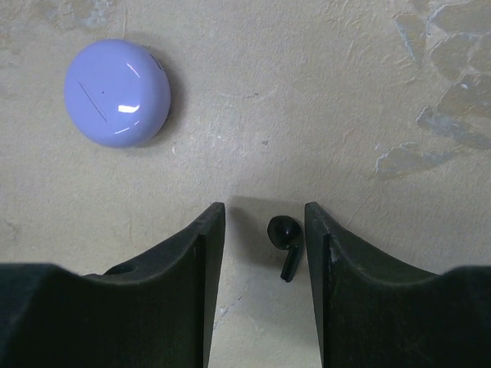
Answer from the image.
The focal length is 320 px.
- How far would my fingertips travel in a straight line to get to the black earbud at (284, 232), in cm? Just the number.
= 1.4
